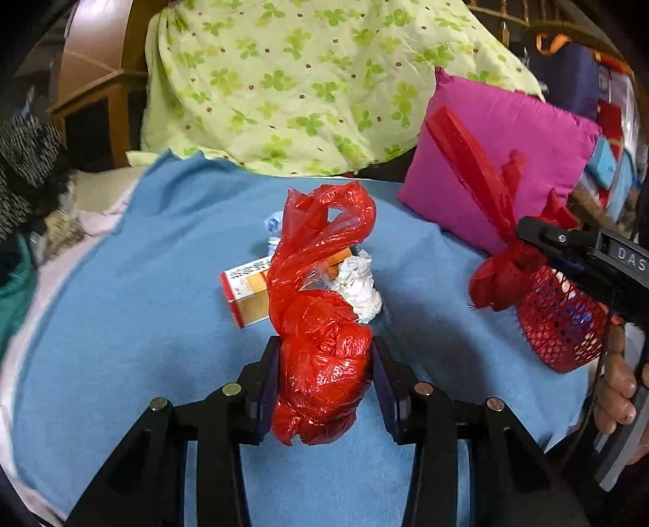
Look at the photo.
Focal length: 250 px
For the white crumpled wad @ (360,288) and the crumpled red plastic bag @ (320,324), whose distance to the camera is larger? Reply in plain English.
The white crumpled wad.
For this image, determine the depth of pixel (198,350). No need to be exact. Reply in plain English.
Maybe 225 mm.
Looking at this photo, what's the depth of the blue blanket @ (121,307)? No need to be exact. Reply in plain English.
The camera is 246 mm from the blue blanket @ (121,307).
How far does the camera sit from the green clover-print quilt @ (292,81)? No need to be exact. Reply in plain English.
Estimated at 714 mm.
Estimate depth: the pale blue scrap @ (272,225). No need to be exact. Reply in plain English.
288 mm or so.
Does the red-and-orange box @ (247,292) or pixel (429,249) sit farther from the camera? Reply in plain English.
Pixel (429,249) is deeper.
